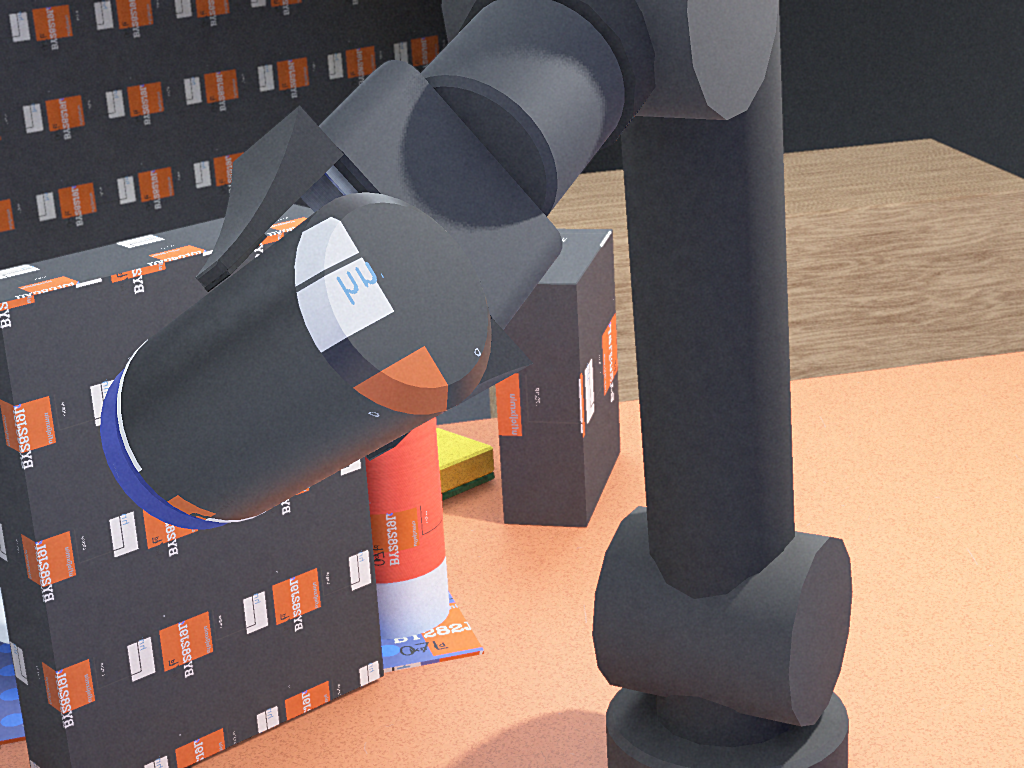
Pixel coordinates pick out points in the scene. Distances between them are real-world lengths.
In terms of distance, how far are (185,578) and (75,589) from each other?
67 mm

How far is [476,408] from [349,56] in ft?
3.889

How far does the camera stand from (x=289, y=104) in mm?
4622

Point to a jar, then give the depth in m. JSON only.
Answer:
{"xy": [298, 365], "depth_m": 0.498}

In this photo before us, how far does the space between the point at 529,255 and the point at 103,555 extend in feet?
1.310

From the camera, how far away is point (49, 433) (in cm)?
89.2

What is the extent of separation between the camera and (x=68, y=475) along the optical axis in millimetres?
905

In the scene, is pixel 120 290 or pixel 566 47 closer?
pixel 566 47

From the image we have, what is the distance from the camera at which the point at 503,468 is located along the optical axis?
1.283 metres

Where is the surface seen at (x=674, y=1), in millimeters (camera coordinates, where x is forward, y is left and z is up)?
(673, -63, 147)

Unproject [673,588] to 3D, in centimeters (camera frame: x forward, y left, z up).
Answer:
(90.6, -8.4, -10.6)

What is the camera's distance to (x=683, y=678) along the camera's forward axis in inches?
35.90

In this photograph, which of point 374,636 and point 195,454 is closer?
point 195,454

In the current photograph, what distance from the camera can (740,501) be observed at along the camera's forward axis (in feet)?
2.867

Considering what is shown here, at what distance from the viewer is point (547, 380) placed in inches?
49.29

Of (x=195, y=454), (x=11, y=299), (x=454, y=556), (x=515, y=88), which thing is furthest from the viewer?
(x=454, y=556)

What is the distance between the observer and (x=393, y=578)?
111.7 cm

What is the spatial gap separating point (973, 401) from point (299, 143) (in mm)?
1032
